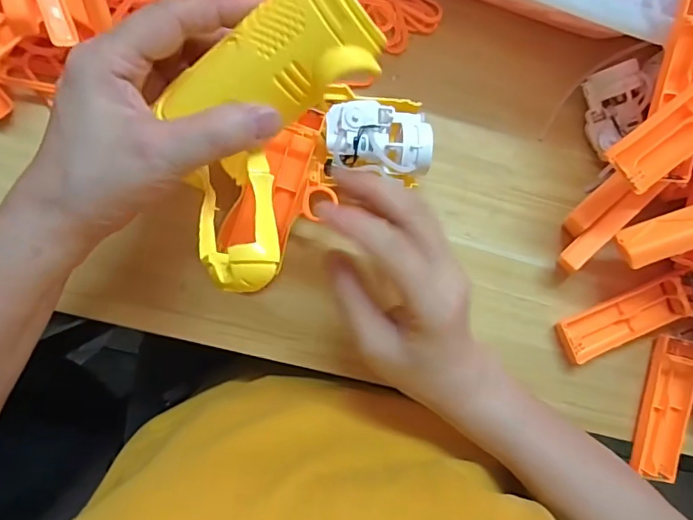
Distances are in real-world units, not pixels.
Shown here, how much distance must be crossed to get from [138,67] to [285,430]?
203 mm

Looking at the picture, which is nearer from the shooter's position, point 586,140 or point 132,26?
point 132,26

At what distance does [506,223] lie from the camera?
0.368 metres

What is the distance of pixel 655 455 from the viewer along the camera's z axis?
0.372 meters

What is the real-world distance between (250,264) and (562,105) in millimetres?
277

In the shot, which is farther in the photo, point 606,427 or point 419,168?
point 606,427

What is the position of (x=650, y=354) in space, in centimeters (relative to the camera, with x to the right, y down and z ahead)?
(23.8, 7.4, 37.6)

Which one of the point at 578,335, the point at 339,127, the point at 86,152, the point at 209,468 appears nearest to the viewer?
the point at 86,152

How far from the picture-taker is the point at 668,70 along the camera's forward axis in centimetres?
28.2

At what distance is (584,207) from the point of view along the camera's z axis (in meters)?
0.343

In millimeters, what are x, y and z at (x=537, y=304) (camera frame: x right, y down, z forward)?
(146, 33, 373)

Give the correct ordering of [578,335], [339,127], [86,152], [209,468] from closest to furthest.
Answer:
[86,152] → [209,468] → [339,127] → [578,335]

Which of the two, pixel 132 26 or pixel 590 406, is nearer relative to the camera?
pixel 132 26

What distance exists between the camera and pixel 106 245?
0.347 meters

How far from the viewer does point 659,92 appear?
11.35 inches

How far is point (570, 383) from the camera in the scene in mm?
371

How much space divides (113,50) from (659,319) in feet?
1.299

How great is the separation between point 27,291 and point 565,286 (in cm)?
33.9

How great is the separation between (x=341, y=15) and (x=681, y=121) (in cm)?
21.6

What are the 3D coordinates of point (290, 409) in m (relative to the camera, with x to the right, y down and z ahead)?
(-0.034, 0.094, 0.325)

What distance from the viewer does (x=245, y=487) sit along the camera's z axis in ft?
0.790

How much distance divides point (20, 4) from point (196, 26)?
0.130 metres

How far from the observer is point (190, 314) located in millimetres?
360
